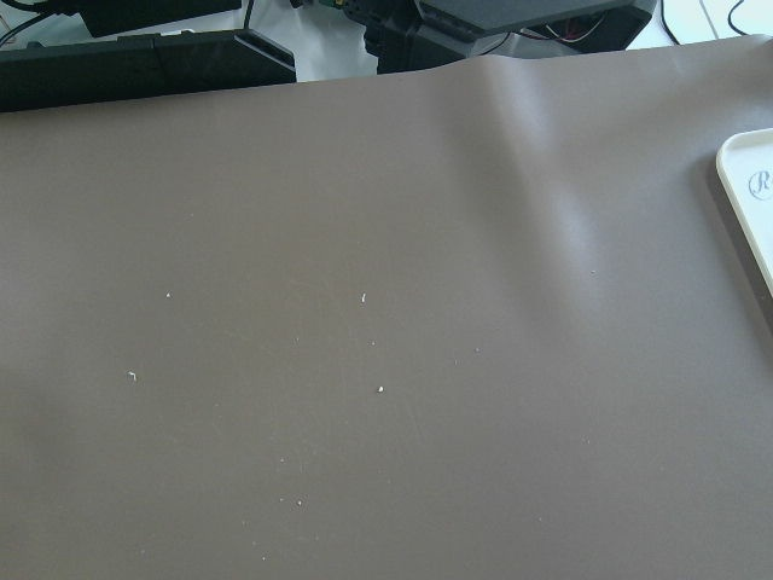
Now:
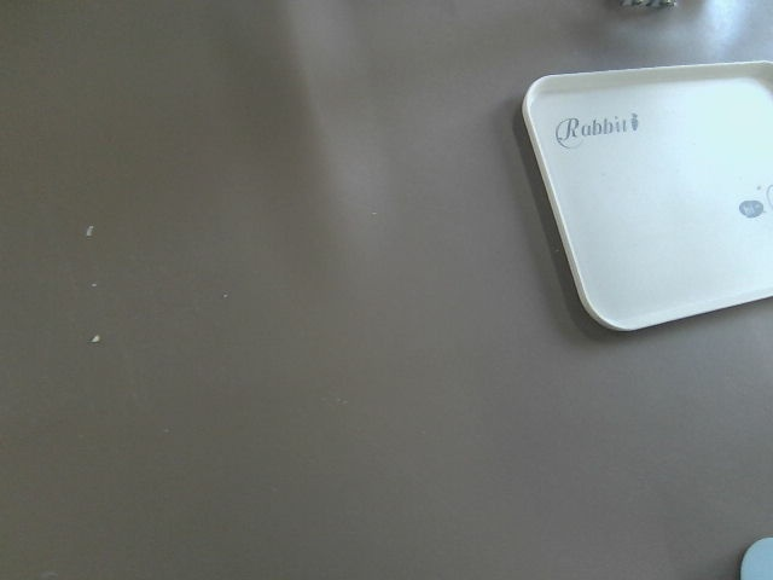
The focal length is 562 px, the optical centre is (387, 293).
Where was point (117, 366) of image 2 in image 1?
[399, 412]
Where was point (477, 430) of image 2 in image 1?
[707, 467]
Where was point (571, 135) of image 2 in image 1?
[763, 188]
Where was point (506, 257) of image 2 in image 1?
[716, 306]
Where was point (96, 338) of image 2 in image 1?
[380, 389]
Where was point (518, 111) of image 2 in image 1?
[711, 169]
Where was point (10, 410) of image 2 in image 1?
[322, 450]
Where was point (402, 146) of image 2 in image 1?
[611, 208]
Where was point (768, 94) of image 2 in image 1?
out of view
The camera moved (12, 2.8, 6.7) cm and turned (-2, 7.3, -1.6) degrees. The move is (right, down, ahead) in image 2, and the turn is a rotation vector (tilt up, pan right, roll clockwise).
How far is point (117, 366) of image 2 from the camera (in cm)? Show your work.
Match in image 1: (399, 412)
Lens distortion: small
Without the rotation = (399, 412) rotated by (2, -7.3, 1.6) degrees = (324, 392)
Parallax in x = 324 - 117 = 207 px
Pixels from centre = 324 - 387 = -63 px
Depth = (focal length * move right - pixels from centre * move ahead) / parallax = (562 * 12 - (-63) * 6.7) / 207 = (6744 - (-422.1)) / 207 = 7166.1 / 207 = 34.6 cm
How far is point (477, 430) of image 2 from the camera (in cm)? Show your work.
Match in image 1: (707, 467)
Lens distortion: small
Without the rotation = (707, 467) rotated by (2, -7.3, 1.6) degrees = (611, 443)
Parallax in x = 611 - 477 = 134 px
Pixels from centre = 611 - 387 = 224 px
Depth = (focal length * move right - pixels from centre * move ahead) / parallax = (562 * 12 - 224 * 6.7) / 134 = (6744 - 1500.8) / 134 = 5243.2 / 134 = 39.1 cm
